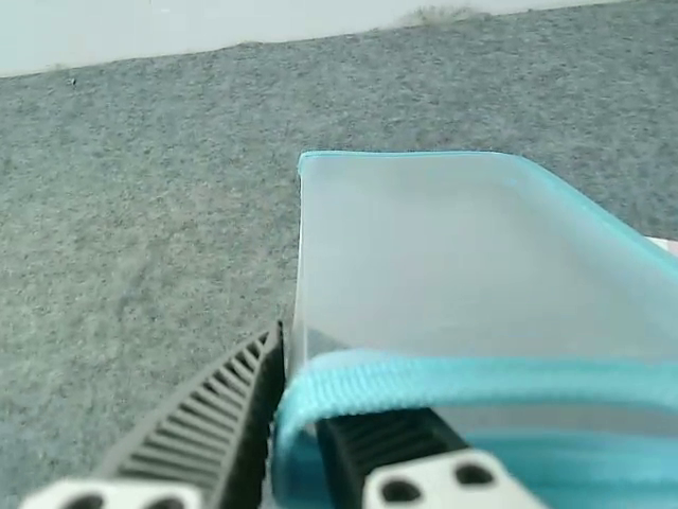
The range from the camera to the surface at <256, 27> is three hundred seventy-seven millimetres.
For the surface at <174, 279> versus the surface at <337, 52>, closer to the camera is the surface at <174, 279>.
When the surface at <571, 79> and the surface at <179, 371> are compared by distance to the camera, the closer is the surface at <179, 371>.
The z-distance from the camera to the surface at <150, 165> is two hundred ninety-three millimetres.
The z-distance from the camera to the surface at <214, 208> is two hundred sixty-seven millimetres.
